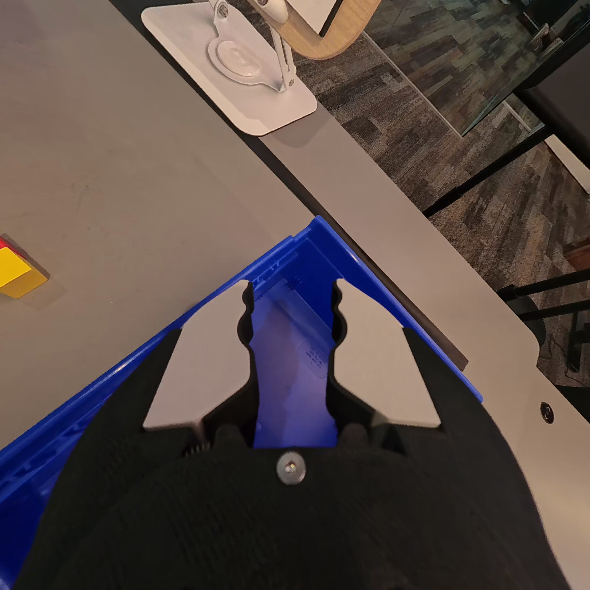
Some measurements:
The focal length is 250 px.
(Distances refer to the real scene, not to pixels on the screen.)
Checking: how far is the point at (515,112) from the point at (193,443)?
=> Looks like 418.1 centimeters.
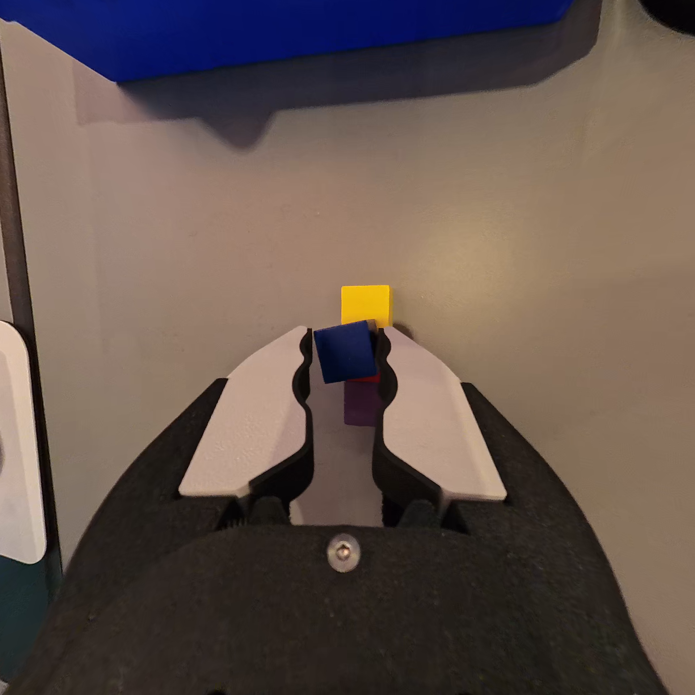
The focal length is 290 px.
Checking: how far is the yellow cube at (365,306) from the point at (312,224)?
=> Looks like 6.7 centimeters.
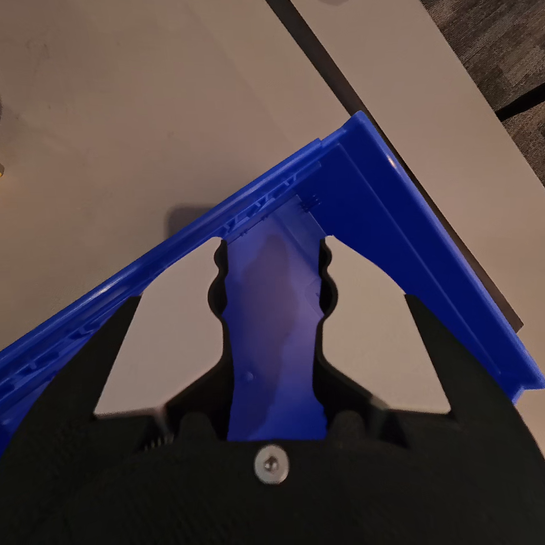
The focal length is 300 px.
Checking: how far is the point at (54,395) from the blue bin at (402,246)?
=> Looks like 20.2 centimeters.
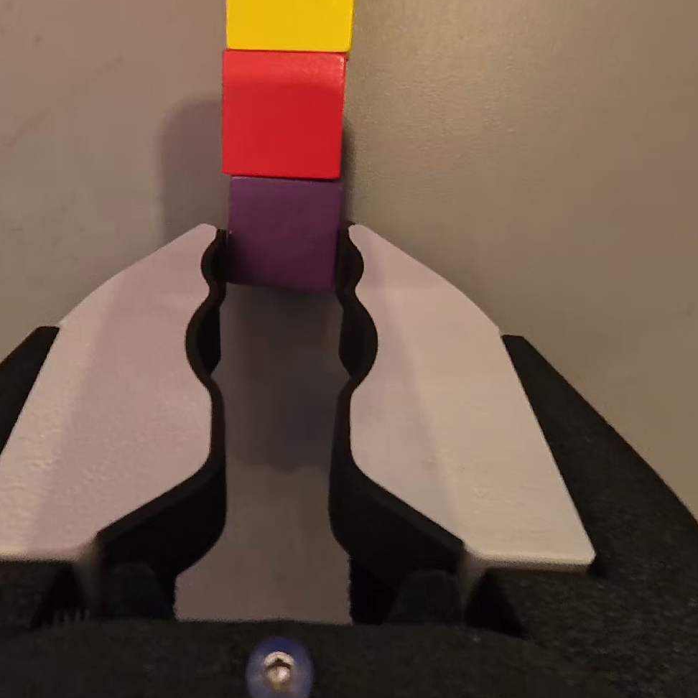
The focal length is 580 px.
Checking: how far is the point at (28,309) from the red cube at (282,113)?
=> Looks like 9.8 centimeters.
